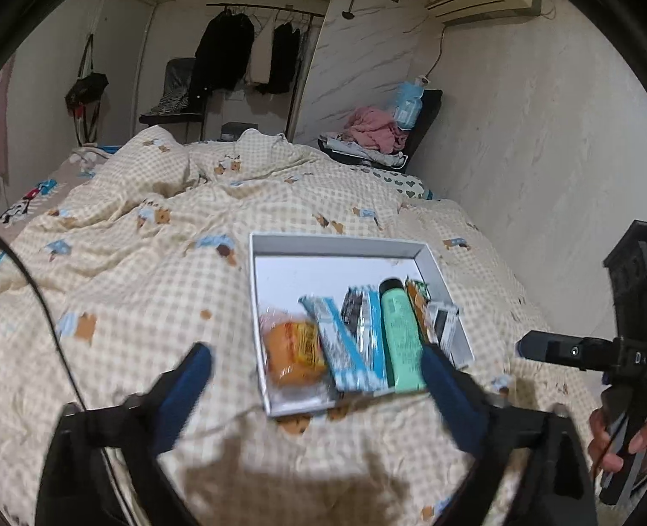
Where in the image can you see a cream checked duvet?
(161, 255)

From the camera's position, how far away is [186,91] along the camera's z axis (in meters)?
1.510

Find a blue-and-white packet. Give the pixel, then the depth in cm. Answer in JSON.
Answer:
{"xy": [344, 344], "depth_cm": 23.3}

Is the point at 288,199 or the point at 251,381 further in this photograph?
the point at 288,199

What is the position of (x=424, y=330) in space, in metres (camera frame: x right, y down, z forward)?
(0.117, 0.077, 0.279)

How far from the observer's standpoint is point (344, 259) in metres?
0.365

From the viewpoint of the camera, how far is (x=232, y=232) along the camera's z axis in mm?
314

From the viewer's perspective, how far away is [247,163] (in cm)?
65.8

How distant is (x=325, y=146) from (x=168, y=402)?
1.330 meters

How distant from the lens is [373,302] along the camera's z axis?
0.322 m

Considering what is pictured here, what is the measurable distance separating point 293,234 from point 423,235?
15.95 inches

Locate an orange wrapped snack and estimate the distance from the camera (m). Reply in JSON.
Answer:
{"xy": [293, 353], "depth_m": 0.222}

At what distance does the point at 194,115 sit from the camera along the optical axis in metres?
1.602

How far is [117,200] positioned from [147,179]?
7.8 centimetres

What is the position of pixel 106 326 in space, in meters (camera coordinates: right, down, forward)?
(-0.200, 0.056, 0.175)

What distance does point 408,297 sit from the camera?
32.2 cm

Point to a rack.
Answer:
(265, 7)

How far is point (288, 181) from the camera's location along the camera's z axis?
1.917 ft

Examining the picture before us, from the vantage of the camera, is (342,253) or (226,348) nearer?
(226,348)

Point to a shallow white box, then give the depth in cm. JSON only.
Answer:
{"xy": [340, 242], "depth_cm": 34.9}

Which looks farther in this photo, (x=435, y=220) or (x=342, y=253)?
(x=435, y=220)

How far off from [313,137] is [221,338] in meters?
1.794

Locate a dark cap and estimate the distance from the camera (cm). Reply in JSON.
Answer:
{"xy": [390, 285], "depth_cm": 32.5}
